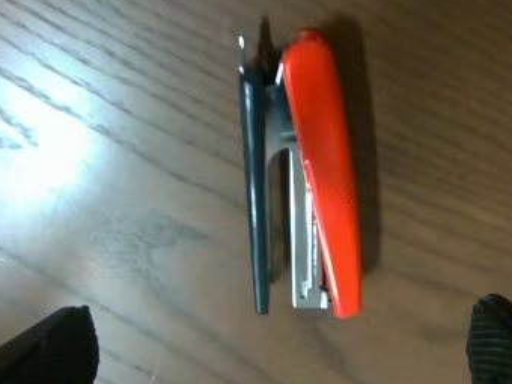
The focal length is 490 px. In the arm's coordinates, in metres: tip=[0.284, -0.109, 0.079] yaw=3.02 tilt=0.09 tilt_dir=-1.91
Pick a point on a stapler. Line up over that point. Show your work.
Stapler: at (316, 173)
Where the gripper would land: (272, 189)
Error right in the picture ~ 0.015 m
Error up in the picture ~ 0.008 m
Picture right, in the arm's axes = (cos(yaw), sin(yaw)) = (cos(3.02), sin(3.02)) = (-0.993, 0.121)
Picture up, in the arm's axes = (-sin(yaw), cos(yaw)) = (-0.121, -0.993)
Move = error right * picture right + error up * picture up = 0.015 * (-0.993, 0.121) + 0.008 * (-0.121, -0.993) = (-0.016, -0.006) m
New position = tip + move = (0.284, -0.109) + (-0.016, -0.006) = (0.268, -0.115) m
Length of the move = sqrt((-0.016)**2 + (-0.006)**2) = 0.017 m
Lined up already (within 0.02 m)? 0.017 < 0.02, so yes
